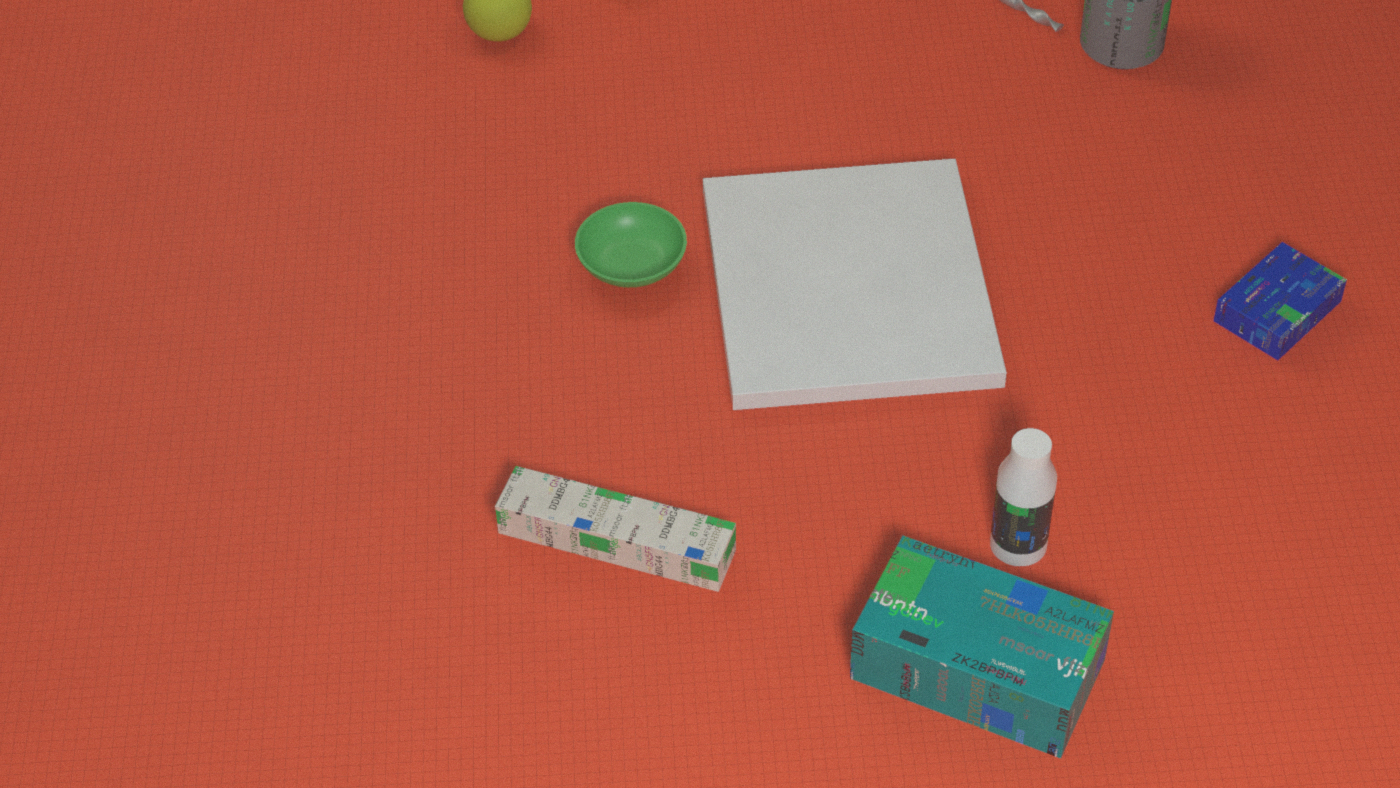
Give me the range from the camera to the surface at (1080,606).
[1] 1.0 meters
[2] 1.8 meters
[2] 1.8 meters
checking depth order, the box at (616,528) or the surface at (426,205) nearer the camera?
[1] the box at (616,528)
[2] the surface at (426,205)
[1] the box at (616,528)
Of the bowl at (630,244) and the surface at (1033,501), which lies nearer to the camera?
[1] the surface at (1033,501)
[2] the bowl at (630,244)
[1] the surface at (1033,501)
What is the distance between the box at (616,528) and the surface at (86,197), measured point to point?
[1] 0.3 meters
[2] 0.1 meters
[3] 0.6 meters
[3] 0.6 meters
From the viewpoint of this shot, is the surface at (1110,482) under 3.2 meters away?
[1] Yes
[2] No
[1] Yes
